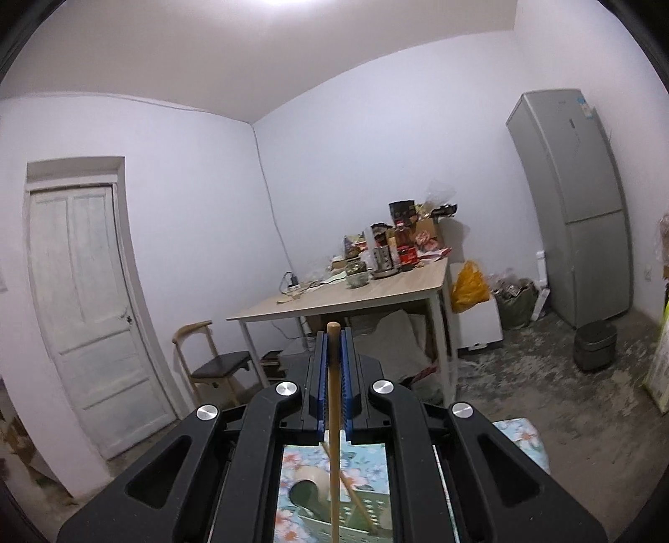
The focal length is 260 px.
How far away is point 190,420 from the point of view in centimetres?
6.1

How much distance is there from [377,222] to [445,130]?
106.2cm

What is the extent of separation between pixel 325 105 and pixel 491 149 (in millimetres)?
1674

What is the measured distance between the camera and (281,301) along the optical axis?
1.510 metres

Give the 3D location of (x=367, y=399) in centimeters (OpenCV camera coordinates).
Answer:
(1.2, 4.0, 7.7)

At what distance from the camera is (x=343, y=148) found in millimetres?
2249

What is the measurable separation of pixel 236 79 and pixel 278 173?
117.2 cm

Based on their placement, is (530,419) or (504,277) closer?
(530,419)

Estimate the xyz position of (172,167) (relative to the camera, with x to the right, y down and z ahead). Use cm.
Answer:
(-131.7, -90.6, 169.8)

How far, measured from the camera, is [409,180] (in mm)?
2042

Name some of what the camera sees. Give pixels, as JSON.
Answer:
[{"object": "single chopstick", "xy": [333, 418]}]

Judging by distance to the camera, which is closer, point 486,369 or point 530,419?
point 530,419

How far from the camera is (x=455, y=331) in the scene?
1.598 metres

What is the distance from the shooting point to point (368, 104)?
2.050 m

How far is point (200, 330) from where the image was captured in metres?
1.717

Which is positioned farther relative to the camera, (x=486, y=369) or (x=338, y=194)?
(x=338, y=194)

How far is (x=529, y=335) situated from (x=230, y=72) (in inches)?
130.13

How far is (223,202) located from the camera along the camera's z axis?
2.145 meters
